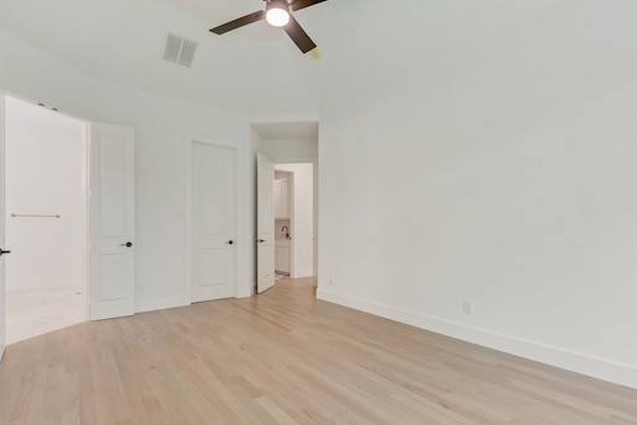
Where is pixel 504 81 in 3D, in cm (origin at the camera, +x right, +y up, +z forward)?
(177, 123, 313)

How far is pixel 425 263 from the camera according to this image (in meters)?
3.68

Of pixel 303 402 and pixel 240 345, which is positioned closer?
pixel 303 402

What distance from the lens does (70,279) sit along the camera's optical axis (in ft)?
18.4

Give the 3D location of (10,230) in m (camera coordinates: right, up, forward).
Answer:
(-5.37, -0.33, 5.22)

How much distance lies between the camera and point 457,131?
11.4 ft

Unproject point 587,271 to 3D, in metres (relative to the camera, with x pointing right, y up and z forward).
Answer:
(2.18, -0.49, 2.59)

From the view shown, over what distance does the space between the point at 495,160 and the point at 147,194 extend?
4.21m

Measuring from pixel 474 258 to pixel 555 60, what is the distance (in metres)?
1.86

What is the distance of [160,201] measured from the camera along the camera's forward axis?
14.1ft

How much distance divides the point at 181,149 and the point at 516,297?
4.48 m

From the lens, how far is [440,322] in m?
3.48

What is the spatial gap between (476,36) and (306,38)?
169 cm

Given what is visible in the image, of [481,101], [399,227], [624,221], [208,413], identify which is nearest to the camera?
[208,413]

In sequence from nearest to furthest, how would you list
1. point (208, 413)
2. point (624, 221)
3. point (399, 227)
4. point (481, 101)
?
1. point (208, 413)
2. point (624, 221)
3. point (481, 101)
4. point (399, 227)

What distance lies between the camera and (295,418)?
72.7 inches

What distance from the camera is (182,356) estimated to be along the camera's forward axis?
8.89 ft

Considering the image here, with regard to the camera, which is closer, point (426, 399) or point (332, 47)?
point (426, 399)

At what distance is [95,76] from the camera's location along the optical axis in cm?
388

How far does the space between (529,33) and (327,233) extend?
3319mm

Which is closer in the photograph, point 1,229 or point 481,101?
point 1,229

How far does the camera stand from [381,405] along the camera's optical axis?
2011mm

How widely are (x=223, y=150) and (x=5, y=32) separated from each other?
8.61 ft
